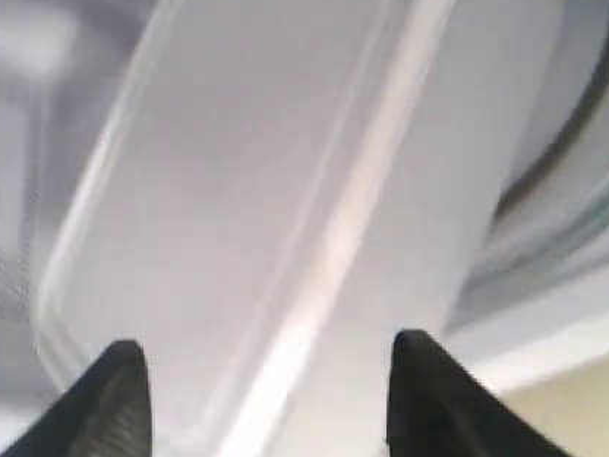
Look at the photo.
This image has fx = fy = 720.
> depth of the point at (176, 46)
0.214 m.
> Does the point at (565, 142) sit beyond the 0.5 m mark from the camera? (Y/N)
N.
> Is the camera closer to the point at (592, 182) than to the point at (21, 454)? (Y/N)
N.
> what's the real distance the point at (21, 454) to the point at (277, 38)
0.130 m.
